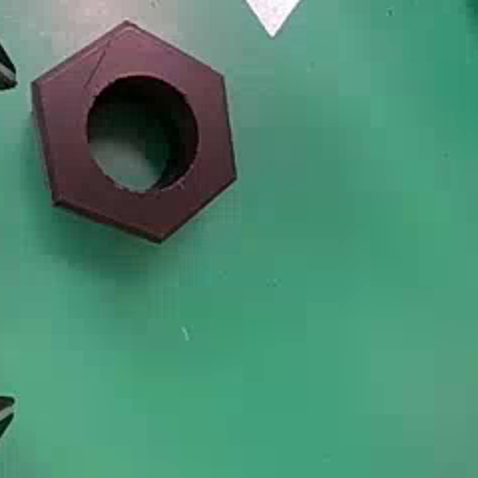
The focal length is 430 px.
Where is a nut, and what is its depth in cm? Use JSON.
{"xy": [130, 64], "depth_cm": 19.0}
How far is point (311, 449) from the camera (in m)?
0.304
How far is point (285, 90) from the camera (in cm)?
27.9
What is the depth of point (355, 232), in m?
0.306
